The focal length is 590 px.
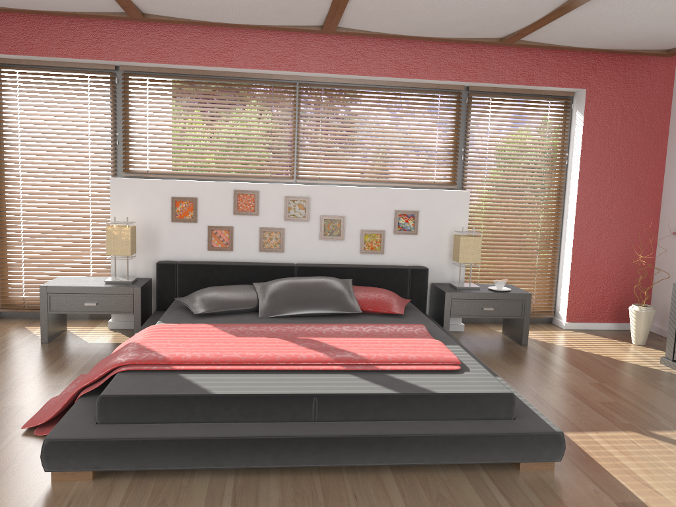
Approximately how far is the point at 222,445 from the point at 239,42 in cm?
334

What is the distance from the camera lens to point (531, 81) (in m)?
4.94

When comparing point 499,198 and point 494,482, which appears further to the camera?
point 499,198

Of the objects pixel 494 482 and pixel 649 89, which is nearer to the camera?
pixel 494 482

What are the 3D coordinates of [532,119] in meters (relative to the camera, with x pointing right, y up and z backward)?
(1.71, 1.18, -5.15)

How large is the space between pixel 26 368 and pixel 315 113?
292 cm

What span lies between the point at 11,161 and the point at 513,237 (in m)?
4.29

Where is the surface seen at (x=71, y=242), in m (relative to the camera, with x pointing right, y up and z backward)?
(-2.20, 0.09, -4.83)

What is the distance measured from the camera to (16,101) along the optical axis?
186 inches

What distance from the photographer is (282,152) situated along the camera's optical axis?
4948 mm

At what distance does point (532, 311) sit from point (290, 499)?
3736mm

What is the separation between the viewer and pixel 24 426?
2788mm

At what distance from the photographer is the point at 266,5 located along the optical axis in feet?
12.1

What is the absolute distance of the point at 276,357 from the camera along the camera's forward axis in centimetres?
292

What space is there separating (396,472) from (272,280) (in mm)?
1958

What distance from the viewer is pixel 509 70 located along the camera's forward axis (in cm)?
490

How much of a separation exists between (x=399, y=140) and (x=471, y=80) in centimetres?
76

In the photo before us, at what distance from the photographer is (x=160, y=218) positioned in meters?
4.64

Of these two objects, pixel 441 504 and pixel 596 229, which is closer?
pixel 441 504

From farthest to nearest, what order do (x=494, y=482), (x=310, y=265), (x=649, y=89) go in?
(x=649, y=89), (x=310, y=265), (x=494, y=482)

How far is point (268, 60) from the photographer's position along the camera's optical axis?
4.67m

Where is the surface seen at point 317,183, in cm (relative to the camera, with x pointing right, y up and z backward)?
(-18, 60, -500)

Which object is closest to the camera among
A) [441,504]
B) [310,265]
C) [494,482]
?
[441,504]
